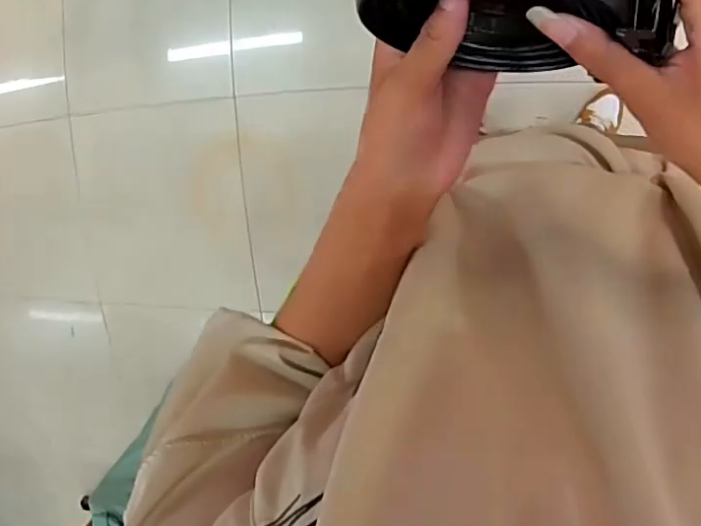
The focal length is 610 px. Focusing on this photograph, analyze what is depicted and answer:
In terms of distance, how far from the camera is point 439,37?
0.874 feet

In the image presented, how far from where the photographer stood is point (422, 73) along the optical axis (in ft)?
0.936

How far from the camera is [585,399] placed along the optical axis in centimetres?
26.4

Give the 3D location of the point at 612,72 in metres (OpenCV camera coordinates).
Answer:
(0.111, -0.083, 0.236)

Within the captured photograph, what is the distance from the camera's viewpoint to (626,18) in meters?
0.211

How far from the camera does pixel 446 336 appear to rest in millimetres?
309

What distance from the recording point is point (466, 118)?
329mm

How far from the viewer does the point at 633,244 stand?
39.9 cm

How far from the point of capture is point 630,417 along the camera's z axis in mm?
251

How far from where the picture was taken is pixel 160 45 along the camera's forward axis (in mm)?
1541
